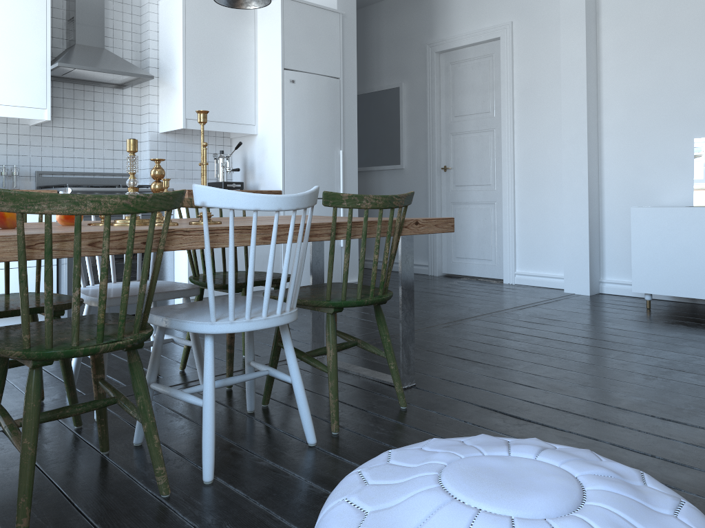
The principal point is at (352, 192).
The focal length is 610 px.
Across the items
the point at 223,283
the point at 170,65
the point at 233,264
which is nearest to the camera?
the point at 233,264

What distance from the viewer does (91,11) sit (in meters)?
4.28

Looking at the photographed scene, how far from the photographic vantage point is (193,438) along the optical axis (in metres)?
2.02

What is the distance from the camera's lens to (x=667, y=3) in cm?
471

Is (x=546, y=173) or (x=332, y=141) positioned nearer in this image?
(x=332, y=141)

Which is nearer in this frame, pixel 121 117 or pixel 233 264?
pixel 233 264

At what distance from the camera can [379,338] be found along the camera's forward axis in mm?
3461

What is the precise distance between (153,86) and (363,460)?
3590mm

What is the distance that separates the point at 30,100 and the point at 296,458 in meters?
3.05

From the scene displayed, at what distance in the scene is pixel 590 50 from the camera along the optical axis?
5039 millimetres

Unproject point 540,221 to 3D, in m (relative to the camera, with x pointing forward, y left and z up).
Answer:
(5.50, -1.71, -0.27)

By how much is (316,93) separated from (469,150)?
2.02 metres

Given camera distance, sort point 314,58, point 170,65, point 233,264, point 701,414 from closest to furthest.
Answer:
point 233,264
point 701,414
point 170,65
point 314,58

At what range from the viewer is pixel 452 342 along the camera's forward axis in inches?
132

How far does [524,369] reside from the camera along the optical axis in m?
2.82

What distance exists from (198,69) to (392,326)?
2.34 m

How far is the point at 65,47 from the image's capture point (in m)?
4.34

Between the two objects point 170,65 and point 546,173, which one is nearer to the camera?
point 170,65

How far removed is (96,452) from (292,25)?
350cm

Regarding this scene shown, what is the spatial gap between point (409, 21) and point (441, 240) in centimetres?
242

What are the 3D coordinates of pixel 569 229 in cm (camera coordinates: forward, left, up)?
(509, -182, -32)

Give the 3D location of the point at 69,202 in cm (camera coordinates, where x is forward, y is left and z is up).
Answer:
(141, 66, -2)

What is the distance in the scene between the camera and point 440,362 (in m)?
2.96
